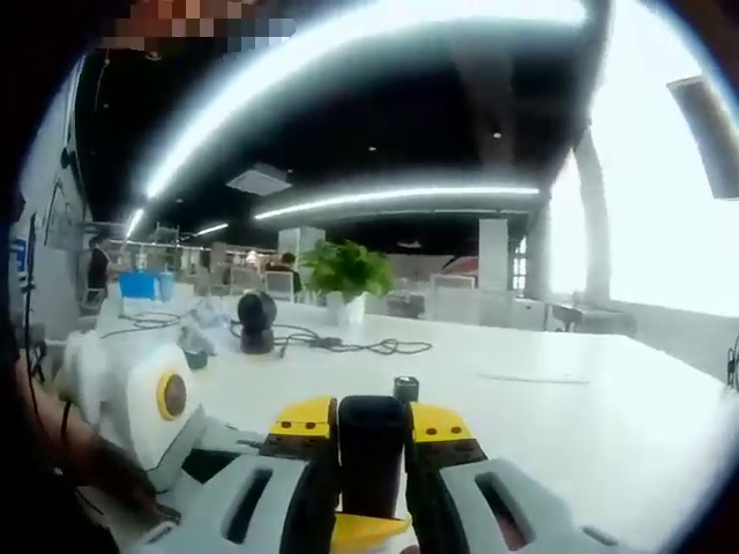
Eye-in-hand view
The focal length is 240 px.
Input: Say which is more distant from the camera: the point at 403,425 or the point at 297,181.
(1) the point at 403,425
(2) the point at 297,181
Output: 2
Input: Is the point at 487,373 set back farther from the camera than the point at 342,418?
(1) No
(2) Yes
Output: 2
Input: is the point at 217,339 behind the point at 266,121 depth-wise
(1) No
(2) Yes
Output: 1
Input: distance from camera to the point at 246,119?
(1) 356.6 centimetres
(2) 64.6 centimetres
(3) 201.8 centimetres
(4) 114.2 centimetres
Output: 3
